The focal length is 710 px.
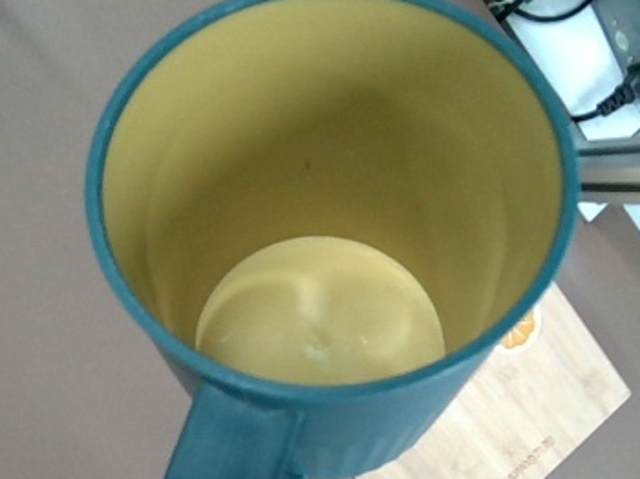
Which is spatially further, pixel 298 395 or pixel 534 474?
pixel 534 474

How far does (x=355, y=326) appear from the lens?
0.657ft

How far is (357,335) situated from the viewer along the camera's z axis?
0.199 meters

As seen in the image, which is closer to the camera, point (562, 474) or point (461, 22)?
point (461, 22)

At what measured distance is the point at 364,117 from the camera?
0.565ft

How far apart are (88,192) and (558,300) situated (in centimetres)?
56.3

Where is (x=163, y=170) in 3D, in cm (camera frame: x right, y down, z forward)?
(-3.5, -1.5, 15.6)

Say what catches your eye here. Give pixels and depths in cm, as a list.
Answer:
- cup (324, 236): 21.1 cm

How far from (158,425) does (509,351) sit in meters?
0.303

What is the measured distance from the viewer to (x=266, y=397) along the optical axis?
4.55 inches

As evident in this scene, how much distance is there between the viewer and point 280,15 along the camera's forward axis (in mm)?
149

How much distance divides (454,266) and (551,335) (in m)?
0.479

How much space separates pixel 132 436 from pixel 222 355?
38.4 cm

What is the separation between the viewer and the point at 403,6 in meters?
0.147

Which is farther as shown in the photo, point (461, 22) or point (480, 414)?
point (480, 414)

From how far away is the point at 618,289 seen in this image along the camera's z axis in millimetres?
652

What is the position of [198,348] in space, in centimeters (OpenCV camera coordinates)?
(-3.5, 3.1, 19.8)

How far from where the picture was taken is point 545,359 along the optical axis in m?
0.626
